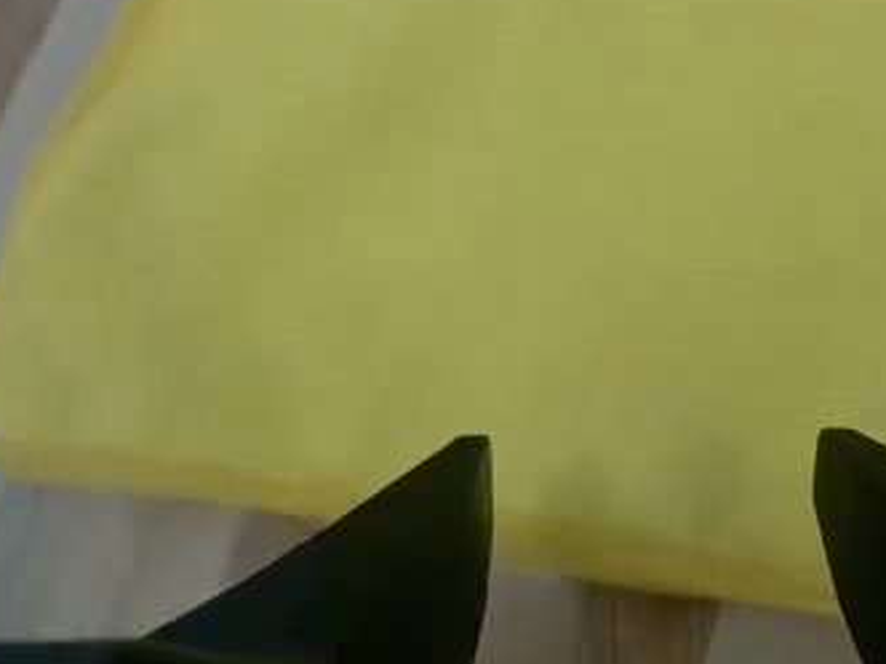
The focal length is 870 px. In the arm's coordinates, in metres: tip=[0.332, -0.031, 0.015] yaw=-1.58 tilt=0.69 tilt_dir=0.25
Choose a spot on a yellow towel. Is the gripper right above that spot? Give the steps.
Yellow towel: at (641, 150)
Spot straight below the gripper: (668, 493)
Offset right in the image ≈ -0.002 m
Offset up in the image ≈ 0.057 m
Image right, in the arm's axes = (cos(yaw), sin(yaw)) = (cos(-1.58), sin(-1.58)) = (-0.009, -1.000)
Image up, in the arm's axes = (-sin(yaw), cos(yaw)) = (1.000, -0.009)
Move = offset right × image right + offset up × image up = -0.002 × (-0.009, -1.000) + 0.057 × (1.000, -0.009) = (0.057, 0.001) m
New position = tip + move = (0.332, -0.031) + (0.057, 0.001) = (0.389, -0.030) m
Distance to move = √(0.057² + 0.001²) = 0.057 m
Lined up (within 0.02 m)? 0.057 ≥ 0.02, so no
